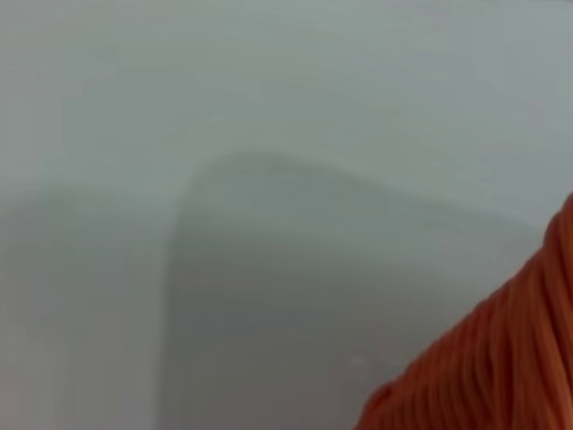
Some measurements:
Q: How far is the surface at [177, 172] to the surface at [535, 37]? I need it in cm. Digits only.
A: 16.2
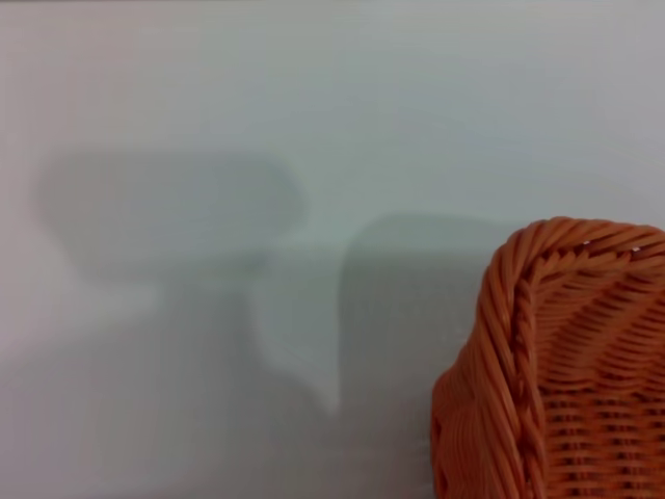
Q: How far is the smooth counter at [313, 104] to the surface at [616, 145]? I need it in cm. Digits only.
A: 15.8
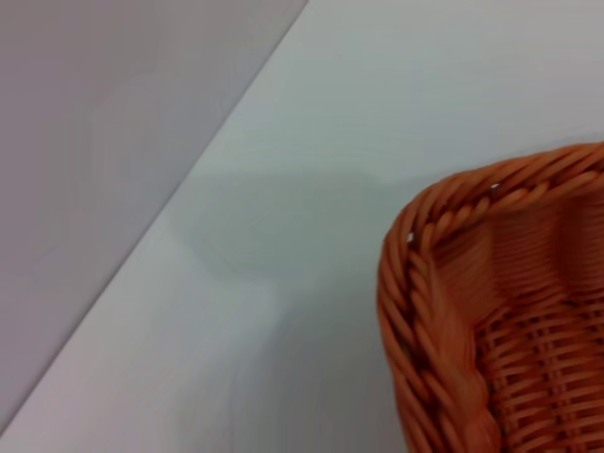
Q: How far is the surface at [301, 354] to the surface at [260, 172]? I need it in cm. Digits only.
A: 9.3
